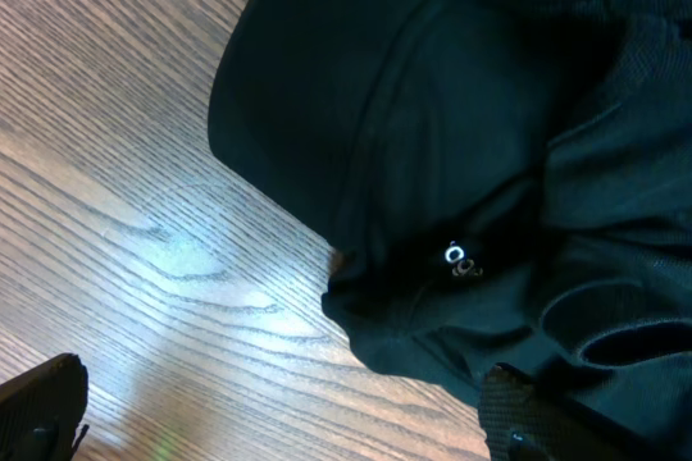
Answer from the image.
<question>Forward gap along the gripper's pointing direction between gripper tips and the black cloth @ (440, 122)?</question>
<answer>8.5 cm</answer>
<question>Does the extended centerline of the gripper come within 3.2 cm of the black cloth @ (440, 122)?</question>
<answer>nope</answer>
